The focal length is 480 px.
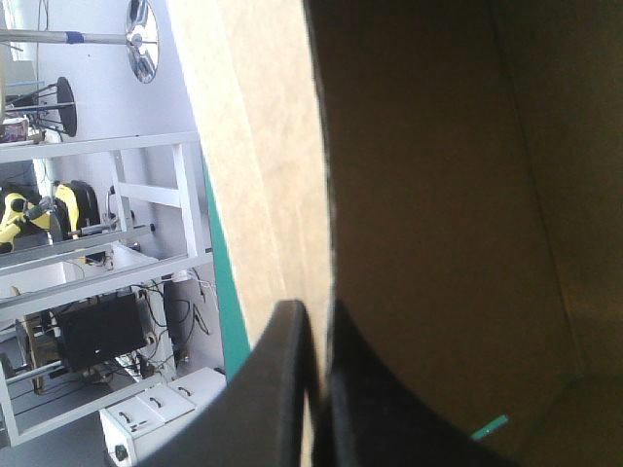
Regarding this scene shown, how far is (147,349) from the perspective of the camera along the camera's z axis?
119.46 inches

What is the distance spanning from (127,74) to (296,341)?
307.7 centimetres

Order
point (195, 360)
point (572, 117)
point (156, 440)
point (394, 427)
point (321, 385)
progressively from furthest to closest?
point (195, 360), point (156, 440), point (572, 117), point (321, 385), point (394, 427)

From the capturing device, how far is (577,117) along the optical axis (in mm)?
238

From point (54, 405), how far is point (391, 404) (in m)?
3.44

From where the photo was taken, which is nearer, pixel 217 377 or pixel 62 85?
pixel 217 377

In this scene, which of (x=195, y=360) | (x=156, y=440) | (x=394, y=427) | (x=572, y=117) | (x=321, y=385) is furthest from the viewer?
(x=195, y=360)

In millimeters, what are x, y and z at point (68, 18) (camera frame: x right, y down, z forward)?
(-1660, -1329, 3383)

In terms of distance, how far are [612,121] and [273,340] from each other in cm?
21.0

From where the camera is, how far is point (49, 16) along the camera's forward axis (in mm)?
3643

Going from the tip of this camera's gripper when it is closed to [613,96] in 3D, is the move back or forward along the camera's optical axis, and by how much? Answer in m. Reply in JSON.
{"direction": "forward", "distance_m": 0.104}

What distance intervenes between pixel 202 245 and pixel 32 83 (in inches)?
118.47

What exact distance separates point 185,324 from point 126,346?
38.9 centimetres

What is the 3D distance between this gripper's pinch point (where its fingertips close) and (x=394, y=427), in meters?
0.05

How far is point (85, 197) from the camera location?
3603 millimetres

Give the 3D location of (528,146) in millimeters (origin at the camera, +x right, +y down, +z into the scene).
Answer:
(118, -34, 260)

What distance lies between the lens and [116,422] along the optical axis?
82.04 inches

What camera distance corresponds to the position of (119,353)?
2.85 metres

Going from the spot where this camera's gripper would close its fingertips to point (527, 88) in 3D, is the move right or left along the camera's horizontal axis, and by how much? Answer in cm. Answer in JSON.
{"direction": "right", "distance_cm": 11.3}

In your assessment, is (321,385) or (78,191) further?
(78,191)

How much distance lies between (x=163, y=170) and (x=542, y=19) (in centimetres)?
256.6

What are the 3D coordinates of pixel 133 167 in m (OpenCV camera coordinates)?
(-1.058, -0.255, 2.946)

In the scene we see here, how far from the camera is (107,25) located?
2.93 metres

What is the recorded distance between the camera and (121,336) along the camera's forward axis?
9.328 feet

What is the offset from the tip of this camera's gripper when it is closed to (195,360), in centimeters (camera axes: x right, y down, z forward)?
(-65.5, 84.9, 269.6)

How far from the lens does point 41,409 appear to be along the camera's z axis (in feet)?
9.45

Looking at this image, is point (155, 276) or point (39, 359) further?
point (39, 359)
